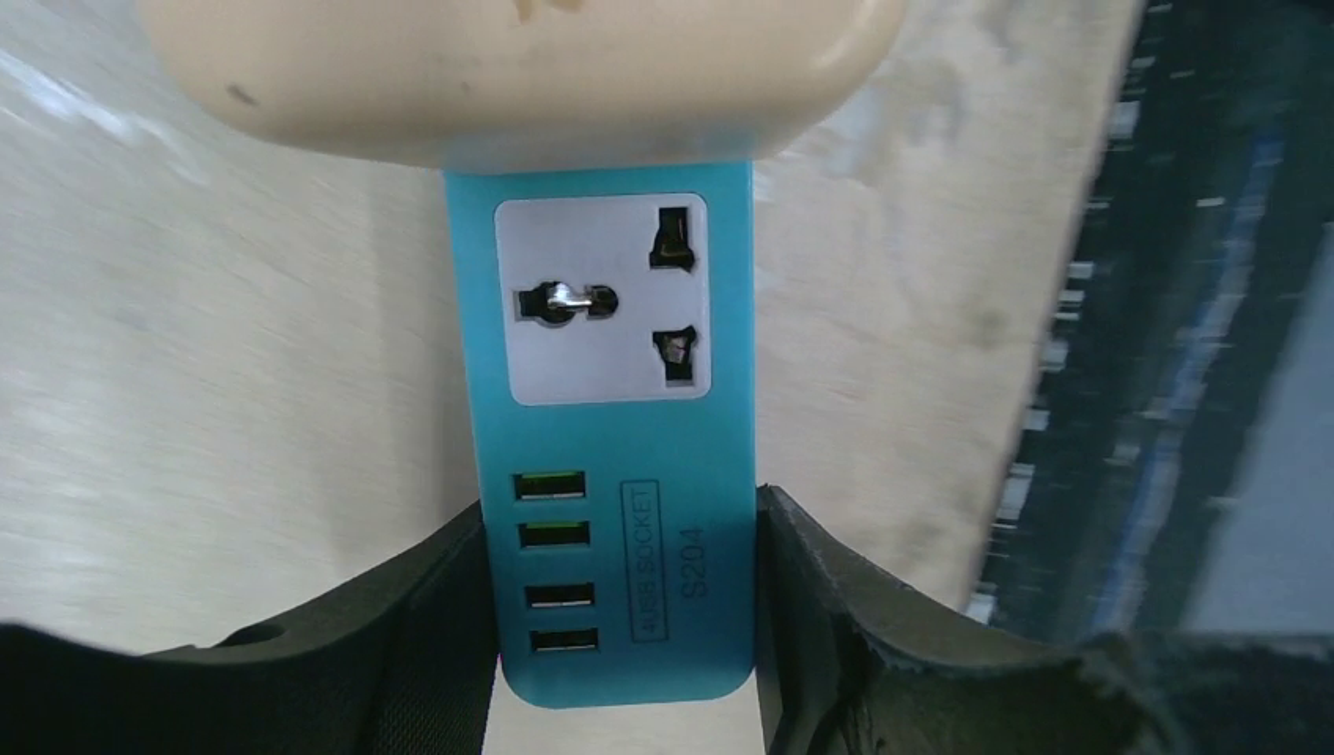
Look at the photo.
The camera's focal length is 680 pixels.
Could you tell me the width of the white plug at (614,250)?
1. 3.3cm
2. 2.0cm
1
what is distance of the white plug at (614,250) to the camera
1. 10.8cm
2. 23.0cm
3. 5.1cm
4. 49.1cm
1
